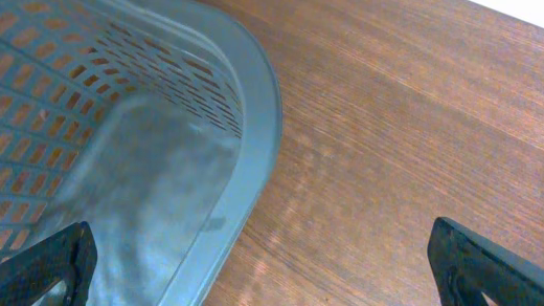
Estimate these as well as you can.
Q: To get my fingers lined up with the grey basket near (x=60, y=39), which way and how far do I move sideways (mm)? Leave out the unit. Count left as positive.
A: 211
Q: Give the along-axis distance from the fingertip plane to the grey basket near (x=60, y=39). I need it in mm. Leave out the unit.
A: 275
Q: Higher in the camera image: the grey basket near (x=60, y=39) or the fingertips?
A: the grey basket near (x=60, y=39)
